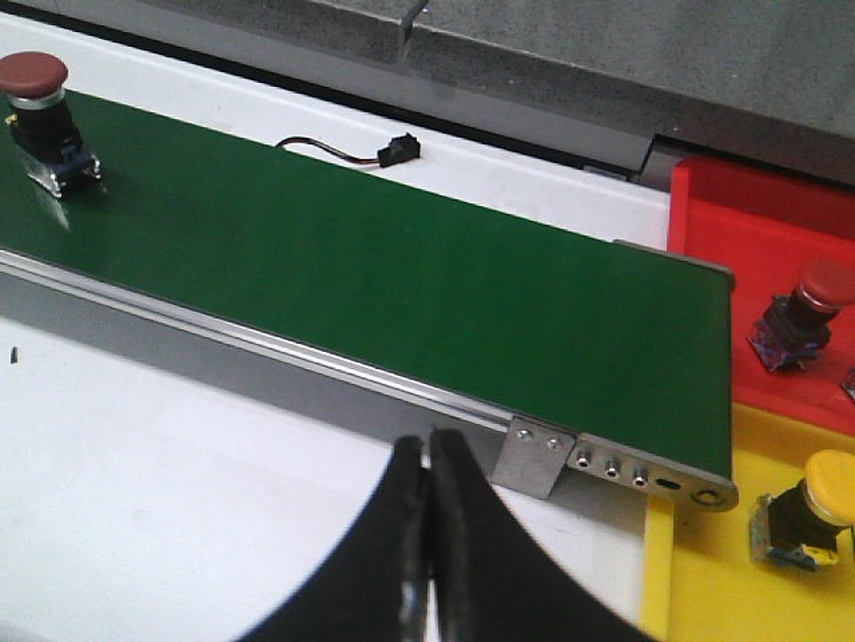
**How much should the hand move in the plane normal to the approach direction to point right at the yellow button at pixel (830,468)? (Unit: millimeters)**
In the gripper's own frame, pointing the fingers straight at the yellow button at pixel (830,468) calls for a shift of 193 millimeters to the right and 116 millimeters down.

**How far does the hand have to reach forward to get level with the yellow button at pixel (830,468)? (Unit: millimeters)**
The yellow button at pixel (830,468): 178 millimeters.

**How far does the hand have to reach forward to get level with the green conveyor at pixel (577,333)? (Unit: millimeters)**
The green conveyor at pixel (577,333): 246 millimeters.

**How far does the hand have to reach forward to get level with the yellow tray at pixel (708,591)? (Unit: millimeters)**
The yellow tray at pixel (708,591): 180 millimeters.

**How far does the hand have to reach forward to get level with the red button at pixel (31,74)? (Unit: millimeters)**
The red button at pixel (31,74): 280 millimeters.

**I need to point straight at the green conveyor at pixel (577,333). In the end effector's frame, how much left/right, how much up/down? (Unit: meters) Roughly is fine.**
Go 0.08 meters to the right and 0.07 meters down.

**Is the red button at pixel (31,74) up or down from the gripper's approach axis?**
In the tool frame, pointing straight at the red button at pixel (31,74) requires the gripper to move up.

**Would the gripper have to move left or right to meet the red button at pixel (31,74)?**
Left.

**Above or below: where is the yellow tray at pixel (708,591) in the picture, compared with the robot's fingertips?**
The yellow tray at pixel (708,591) appears below the robot's fingertips in the picture.

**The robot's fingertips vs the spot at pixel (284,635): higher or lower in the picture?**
In the picture, the robot's fingertips appear higher than the spot at pixel (284,635).

